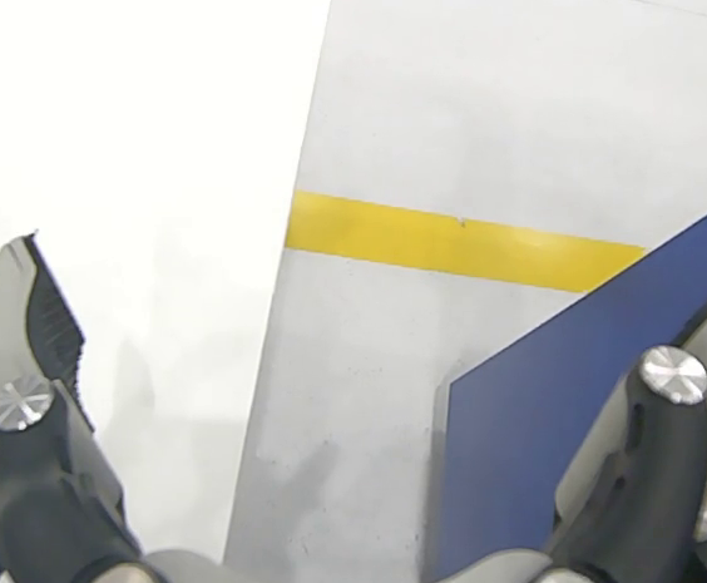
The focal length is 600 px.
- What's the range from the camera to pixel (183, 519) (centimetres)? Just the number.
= 20.2
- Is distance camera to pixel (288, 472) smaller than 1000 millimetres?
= Yep.
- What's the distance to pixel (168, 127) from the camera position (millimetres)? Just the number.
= 246
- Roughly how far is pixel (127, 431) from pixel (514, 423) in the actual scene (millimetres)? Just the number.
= 460
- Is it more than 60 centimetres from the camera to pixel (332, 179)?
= Yep.
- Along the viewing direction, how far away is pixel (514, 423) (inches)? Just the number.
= 23.5
